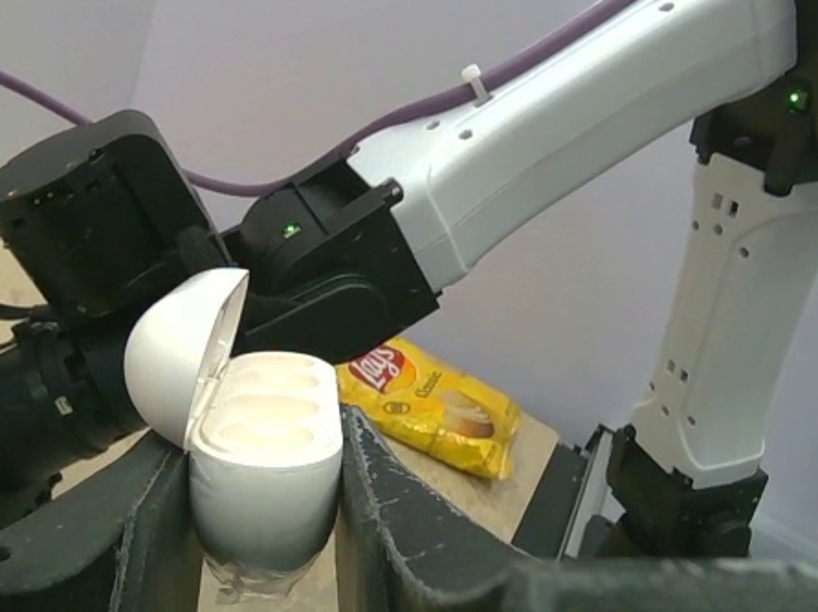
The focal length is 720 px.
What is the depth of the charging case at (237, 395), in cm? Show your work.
Real size ~ 5.1 cm
Opposite edges: (183, 284), (315, 554)
Size in the image = sqrt((315 - 183)**2 + (554 - 284)**2) = 301 px
Distance from the camera = focal length * real size / size in the image = 720 * 5.1 / 301 = 12.2 cm
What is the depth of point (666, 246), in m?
0.713
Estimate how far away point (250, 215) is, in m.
0.317
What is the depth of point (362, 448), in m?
0.113
